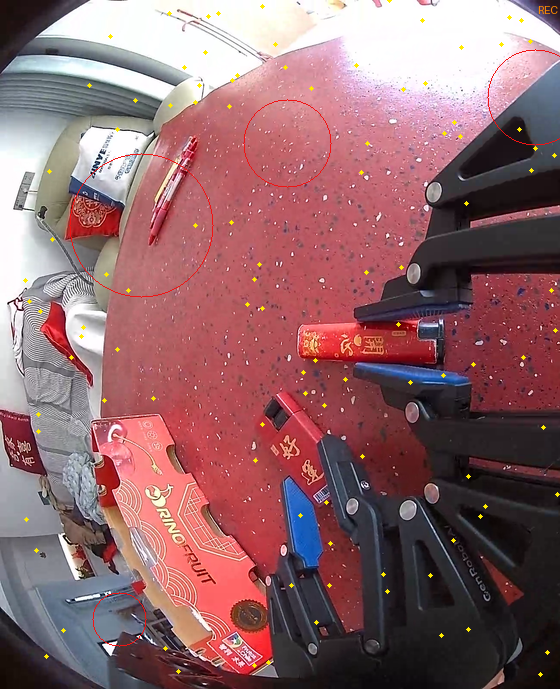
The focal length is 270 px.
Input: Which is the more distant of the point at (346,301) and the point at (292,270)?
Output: The point at (292,270).
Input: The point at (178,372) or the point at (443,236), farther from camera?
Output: The point at (178,372).
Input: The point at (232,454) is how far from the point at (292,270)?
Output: Around 14.8 cm.
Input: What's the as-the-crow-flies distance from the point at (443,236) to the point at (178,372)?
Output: Around 25.7 cm.
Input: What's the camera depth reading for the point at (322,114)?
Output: Around 14.7 cm.
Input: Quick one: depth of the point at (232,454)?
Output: Around 19.7 cm.
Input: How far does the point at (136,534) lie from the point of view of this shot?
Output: Around 17.0 cm.
